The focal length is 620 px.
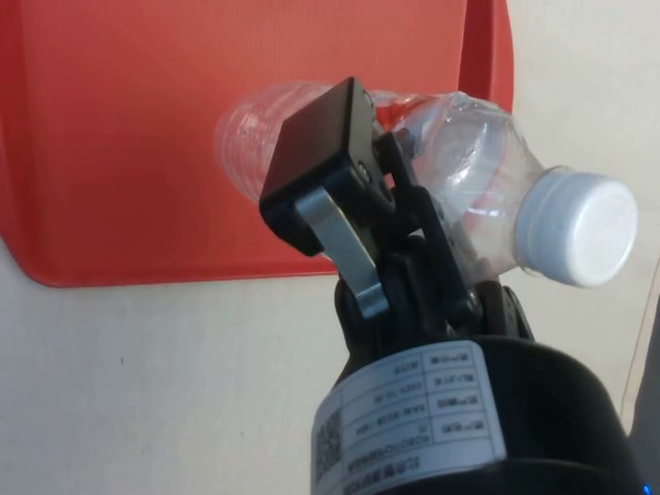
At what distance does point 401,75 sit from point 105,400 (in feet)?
1.148

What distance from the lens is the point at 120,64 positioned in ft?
1.428

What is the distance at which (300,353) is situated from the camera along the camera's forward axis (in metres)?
0.546

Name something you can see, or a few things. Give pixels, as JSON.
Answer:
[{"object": "bottle", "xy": [464, 197]}]

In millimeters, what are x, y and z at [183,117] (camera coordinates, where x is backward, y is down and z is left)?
(-458, -103, 108)

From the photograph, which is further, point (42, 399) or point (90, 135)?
point (42, 399)

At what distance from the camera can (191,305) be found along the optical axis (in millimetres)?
503

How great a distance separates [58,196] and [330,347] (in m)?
0.251

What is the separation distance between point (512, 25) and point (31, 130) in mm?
373

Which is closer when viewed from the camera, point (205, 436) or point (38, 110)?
point (38, 110)

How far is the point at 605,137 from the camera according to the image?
571mm

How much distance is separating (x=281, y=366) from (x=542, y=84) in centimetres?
32.9

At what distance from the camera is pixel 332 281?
0.534 meters

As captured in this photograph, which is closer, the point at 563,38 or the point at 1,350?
the point at 1,350

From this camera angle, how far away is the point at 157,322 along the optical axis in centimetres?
49.9

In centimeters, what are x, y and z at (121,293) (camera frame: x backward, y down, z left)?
(-48.4, 2.7, 16.2)

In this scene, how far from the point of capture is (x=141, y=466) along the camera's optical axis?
21.00 inches

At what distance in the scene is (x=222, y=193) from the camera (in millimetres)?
483
